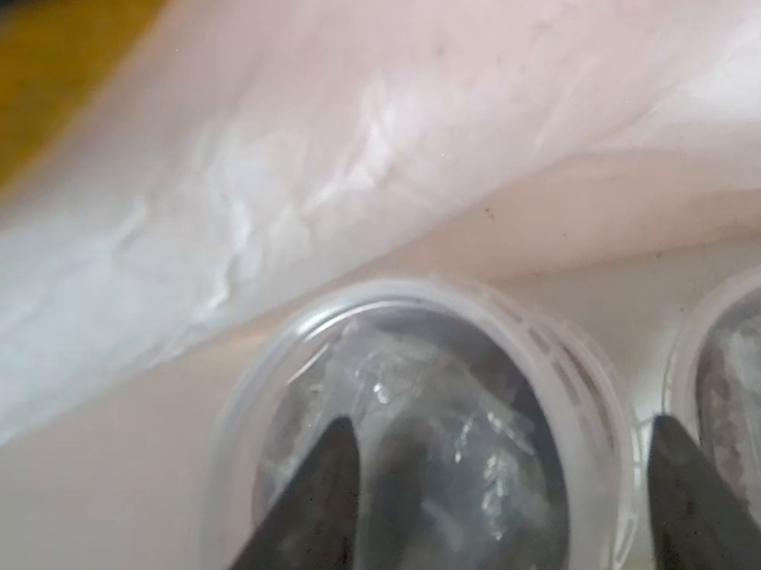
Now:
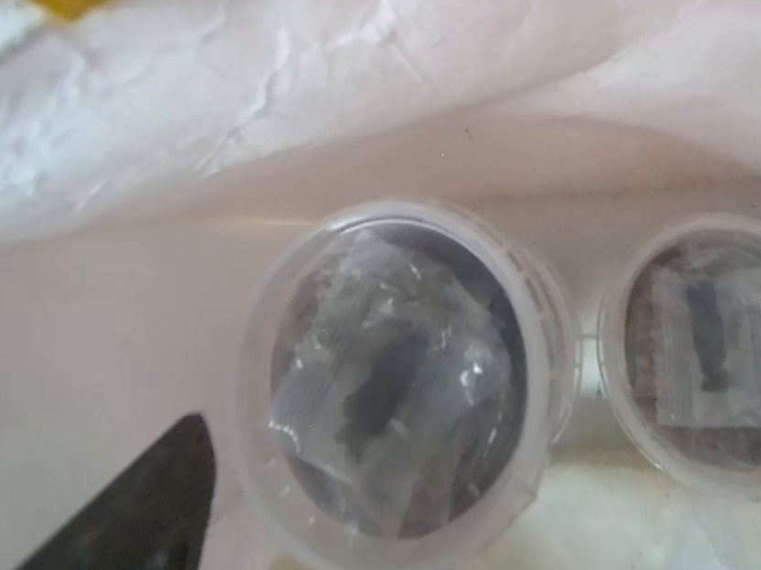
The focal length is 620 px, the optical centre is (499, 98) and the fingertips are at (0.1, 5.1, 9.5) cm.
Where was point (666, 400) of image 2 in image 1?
[760, 501]
